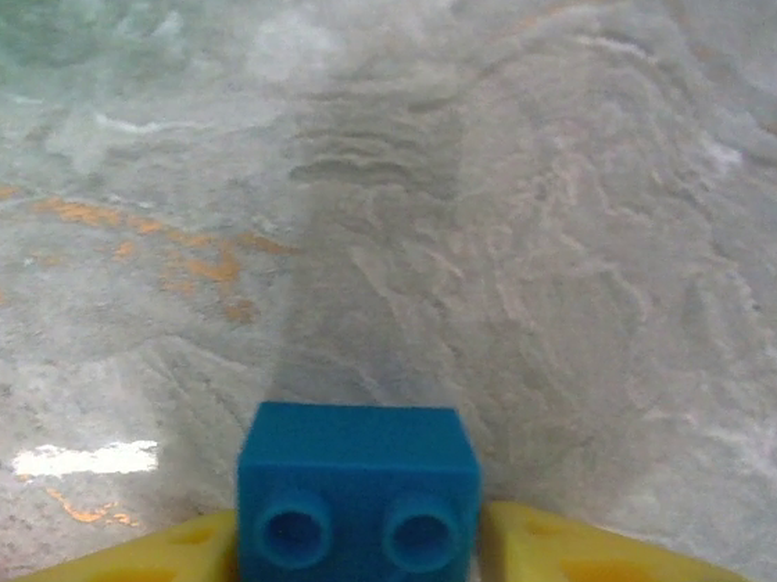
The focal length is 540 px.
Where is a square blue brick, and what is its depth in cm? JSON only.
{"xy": [360, 471], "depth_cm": 7.1}
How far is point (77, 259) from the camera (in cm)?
8.1
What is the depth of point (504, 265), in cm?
8.2
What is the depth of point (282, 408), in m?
0.086
